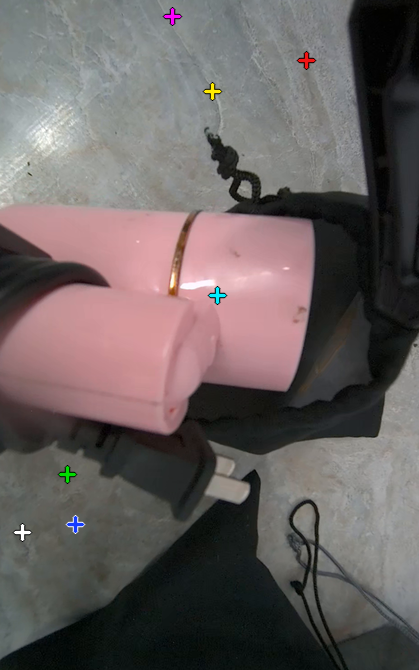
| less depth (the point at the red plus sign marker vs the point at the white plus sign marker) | point at the white plus sign marker |
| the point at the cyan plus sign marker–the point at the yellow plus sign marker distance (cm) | 25 |
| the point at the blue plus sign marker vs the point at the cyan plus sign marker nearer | point at the cyan plus sign marker |
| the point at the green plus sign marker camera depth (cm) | 24 |
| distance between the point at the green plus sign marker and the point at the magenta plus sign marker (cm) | 37 |
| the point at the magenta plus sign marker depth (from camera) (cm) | 24 |
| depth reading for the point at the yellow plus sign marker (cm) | 26 |
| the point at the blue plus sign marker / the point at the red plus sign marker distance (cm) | 44 |
